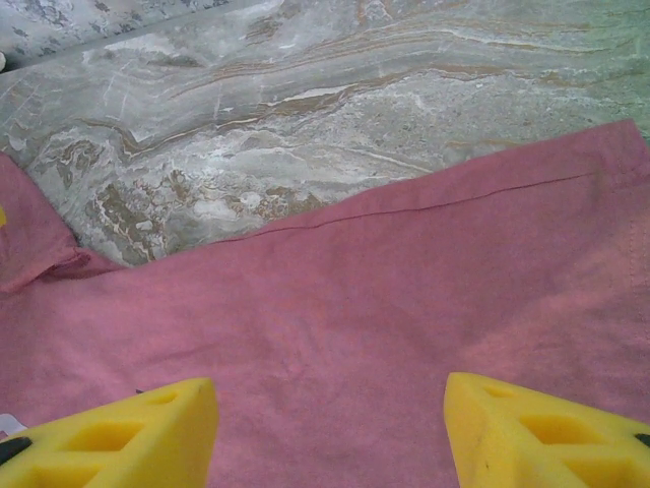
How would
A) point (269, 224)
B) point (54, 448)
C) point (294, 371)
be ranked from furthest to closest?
1. point (269, 224)
2. point (294, 371)
3. point (54, 448)

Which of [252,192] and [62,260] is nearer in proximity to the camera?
[252,192]

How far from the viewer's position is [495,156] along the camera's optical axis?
239 millimetres

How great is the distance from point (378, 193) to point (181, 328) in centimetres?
16.1

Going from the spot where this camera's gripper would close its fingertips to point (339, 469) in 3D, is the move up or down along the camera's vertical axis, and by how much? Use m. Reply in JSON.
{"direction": "down", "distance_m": 0.085}

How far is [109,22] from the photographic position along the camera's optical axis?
417 millimetres

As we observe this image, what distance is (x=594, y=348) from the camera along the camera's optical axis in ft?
0.64

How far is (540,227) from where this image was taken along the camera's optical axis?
0.717 feet

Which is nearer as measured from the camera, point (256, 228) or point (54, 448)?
point (54, 448)

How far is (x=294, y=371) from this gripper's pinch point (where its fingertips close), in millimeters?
150

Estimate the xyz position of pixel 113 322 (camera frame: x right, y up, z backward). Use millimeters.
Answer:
(-157, -57, -289)

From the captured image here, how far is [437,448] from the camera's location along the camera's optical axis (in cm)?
20.1

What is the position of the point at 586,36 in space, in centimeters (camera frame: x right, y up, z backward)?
(16.2, 13.0, -24.4)

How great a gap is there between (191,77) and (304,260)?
0.21 meters

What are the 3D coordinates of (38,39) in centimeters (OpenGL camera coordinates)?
(-32.5, 23.1, -44.2)

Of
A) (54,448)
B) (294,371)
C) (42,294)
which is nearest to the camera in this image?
(54,448)

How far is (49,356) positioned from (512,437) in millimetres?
341

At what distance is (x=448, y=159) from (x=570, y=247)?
0.09 metres

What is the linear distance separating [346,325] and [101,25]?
1.389 feet

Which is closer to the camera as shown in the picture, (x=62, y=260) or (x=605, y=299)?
(x=605, y=299)

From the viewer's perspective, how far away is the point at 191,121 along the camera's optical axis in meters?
0.33

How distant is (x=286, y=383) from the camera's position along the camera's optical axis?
0.24 metres

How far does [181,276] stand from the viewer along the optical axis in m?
0.28

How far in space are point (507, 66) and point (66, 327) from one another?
0.37 m

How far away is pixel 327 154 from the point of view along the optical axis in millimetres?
277

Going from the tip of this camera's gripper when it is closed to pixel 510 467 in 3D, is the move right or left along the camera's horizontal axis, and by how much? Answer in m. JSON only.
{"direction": "right", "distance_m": 0.029}

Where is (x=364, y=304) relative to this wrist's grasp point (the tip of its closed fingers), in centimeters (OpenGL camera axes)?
(2.1, 0.0, -14.3)
